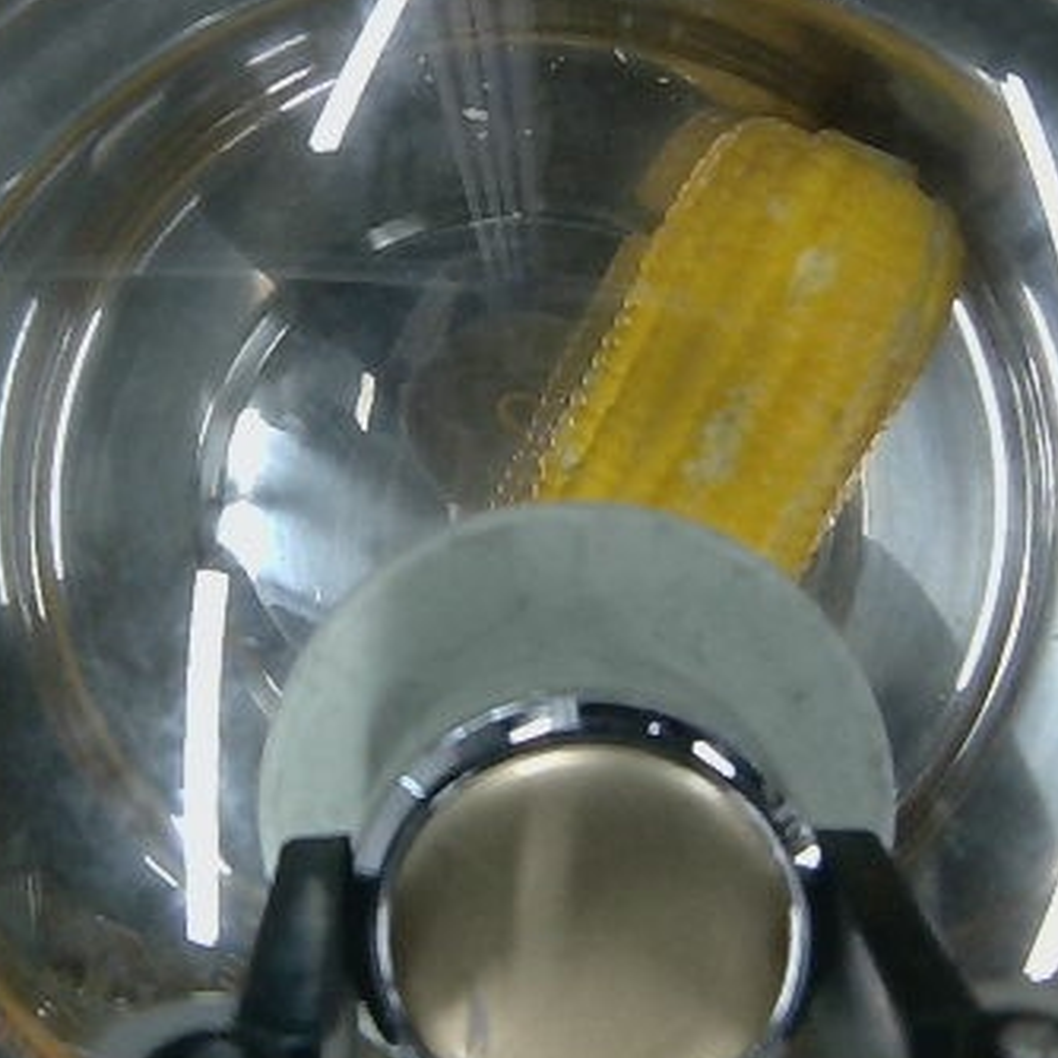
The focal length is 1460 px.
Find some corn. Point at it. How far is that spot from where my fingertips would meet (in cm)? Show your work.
Where the fingertips would meet: pixel (580, 924), depth ≈ 16.0 cm
Corn: pixel (790, 289), depth ≈ 23.6 cm
Ahead = object depth − fingertip depth = 23.6 − 16.0 = 7.6 cm
Right of the fingertips ≈ 3.9 cm
Down from the fingertips ≈ -7.4 cm
Straight-line distance = √(ahead² + right² + down²) = √(7.6² + 3.9² + (-7.4)²) = 11.3 cm
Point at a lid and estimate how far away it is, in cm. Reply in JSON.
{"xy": [169, 289], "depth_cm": 27.0}
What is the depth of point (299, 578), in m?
0.297
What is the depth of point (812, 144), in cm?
23.7
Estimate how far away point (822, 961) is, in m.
0.143
